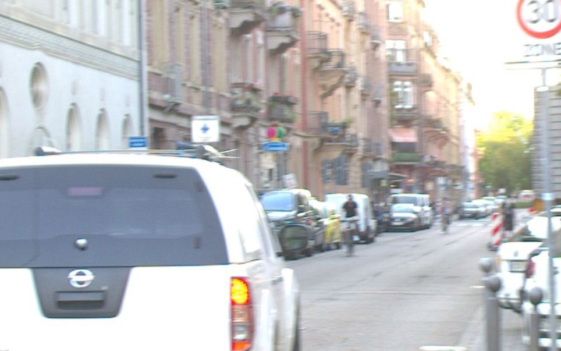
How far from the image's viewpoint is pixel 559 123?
71.8 meters

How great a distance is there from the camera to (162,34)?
174 ft

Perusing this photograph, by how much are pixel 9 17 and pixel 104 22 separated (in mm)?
8248

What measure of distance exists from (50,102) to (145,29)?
9.74 metres

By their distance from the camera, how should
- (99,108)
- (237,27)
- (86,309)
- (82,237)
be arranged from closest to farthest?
(86,309) → (82,237) → (99,108) → (237,27)

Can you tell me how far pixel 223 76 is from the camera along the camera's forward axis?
206 ft

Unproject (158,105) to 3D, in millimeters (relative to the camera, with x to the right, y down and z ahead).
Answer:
(-3221, -1822, 52636)

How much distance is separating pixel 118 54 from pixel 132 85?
1.63 m

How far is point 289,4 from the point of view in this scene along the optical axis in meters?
76.9

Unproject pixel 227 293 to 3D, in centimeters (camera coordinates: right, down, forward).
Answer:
(-26, 57, 969)

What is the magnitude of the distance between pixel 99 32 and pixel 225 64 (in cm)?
1719

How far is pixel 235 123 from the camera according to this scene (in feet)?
196

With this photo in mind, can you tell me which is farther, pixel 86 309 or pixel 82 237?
pixel 82 237

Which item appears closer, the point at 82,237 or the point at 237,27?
the point at 82,237

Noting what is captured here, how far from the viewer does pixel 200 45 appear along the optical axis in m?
59.4

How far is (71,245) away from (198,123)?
160 feet

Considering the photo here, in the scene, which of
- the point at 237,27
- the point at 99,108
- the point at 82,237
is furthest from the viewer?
the point at 237,27

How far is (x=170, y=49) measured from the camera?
2155 inches

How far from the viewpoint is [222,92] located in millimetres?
62755

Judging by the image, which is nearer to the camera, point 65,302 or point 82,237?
point 65,302

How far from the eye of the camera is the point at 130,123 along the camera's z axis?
162 ft

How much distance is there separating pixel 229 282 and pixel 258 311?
0.71ft

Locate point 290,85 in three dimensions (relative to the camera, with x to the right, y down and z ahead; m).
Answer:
(0.40, -3.56, 79.14)
